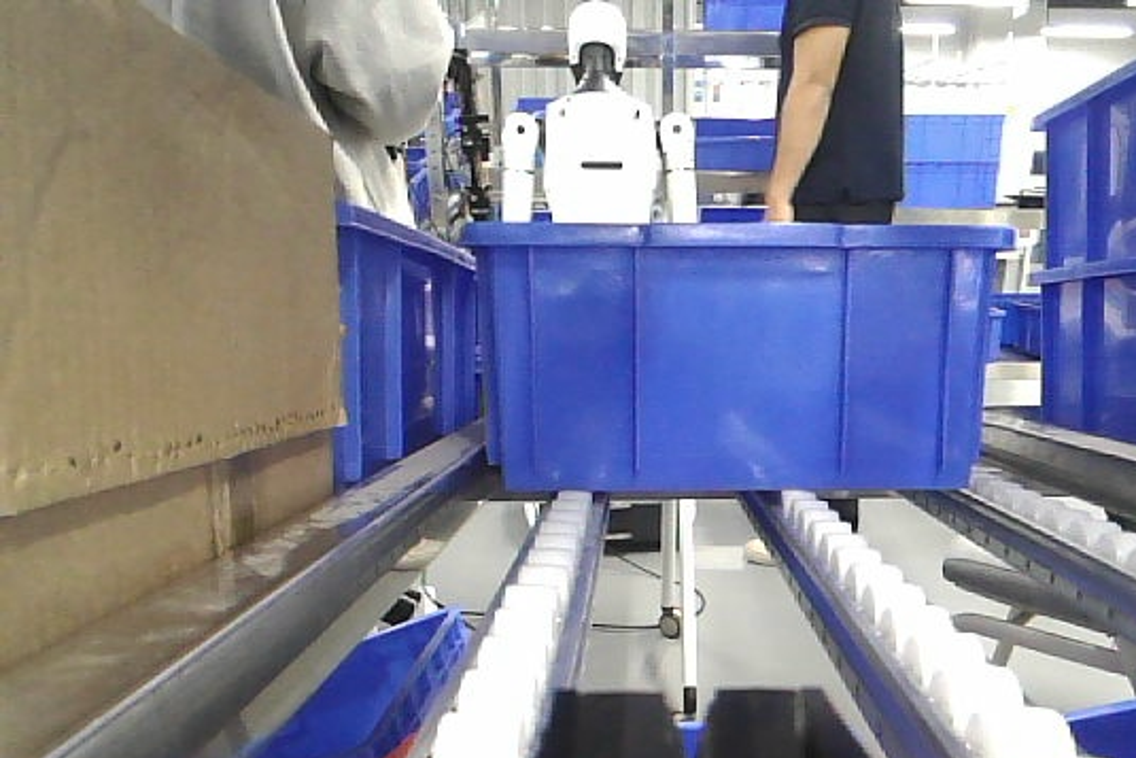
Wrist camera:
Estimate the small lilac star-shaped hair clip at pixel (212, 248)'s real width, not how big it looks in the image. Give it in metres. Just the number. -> not found
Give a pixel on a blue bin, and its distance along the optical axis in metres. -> (735, 353), 0.679 meters
